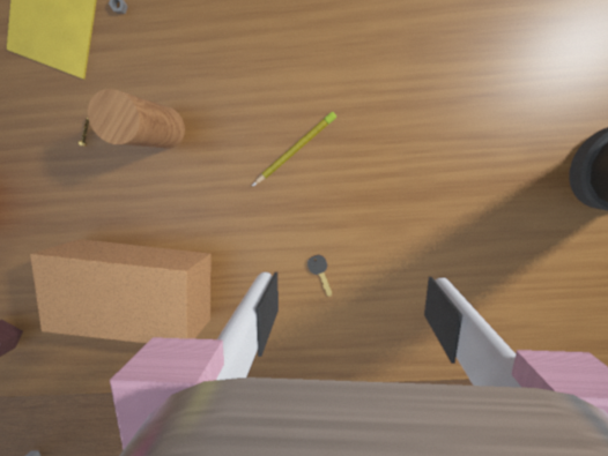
Which is nearest the camera out of the cylinder seen at x=134, y=120 and the bolt seen at x=84, y=133? -> The cylinder.
What's the z-distance of the box seen at x=121, y=291 from the camera? -> 33.8 cm.
What is the direct line distance between the key seen at x=319, y=270 and the spot at pixel x=474, y=285? -> 18.9 cm.
